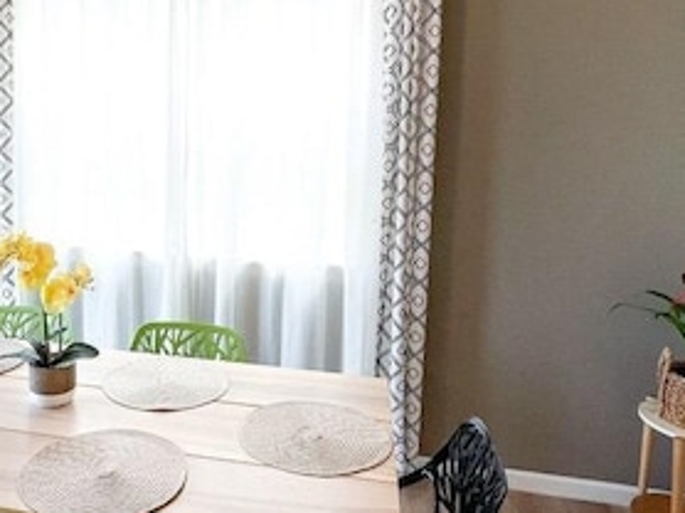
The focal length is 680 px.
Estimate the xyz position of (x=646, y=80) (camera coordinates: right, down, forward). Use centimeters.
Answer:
(107, -66, 269)

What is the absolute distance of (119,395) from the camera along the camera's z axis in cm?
179

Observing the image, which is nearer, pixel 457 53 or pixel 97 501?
pixel 97 501

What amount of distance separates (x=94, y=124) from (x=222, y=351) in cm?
124

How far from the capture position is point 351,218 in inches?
109

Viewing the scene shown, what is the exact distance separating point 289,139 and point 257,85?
10.2 inches

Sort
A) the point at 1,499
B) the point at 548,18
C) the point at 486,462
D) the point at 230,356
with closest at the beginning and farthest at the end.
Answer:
the point at 1,499
the point at 486,462
the point at 230,356
the point at 548,18

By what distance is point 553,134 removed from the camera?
2.76 meters

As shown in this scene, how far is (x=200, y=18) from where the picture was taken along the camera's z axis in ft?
8.78

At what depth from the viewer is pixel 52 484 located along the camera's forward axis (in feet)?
4.41

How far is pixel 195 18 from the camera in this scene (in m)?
2.67

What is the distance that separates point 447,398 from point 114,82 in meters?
1.92

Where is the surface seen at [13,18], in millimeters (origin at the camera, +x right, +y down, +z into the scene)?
(-1466, -1058, 2728)

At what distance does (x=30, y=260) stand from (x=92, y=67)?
146 cm

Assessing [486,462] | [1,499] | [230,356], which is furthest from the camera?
[230,356]

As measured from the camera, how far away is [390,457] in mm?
1626

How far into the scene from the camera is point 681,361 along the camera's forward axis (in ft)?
9.19

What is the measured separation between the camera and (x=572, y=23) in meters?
2.67

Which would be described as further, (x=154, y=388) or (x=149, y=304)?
(x=149, y=304)

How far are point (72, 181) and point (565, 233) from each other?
2.05m

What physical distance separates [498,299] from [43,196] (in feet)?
6.52

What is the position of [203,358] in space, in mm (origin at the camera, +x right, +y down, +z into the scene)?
(-473, 327, 2223)
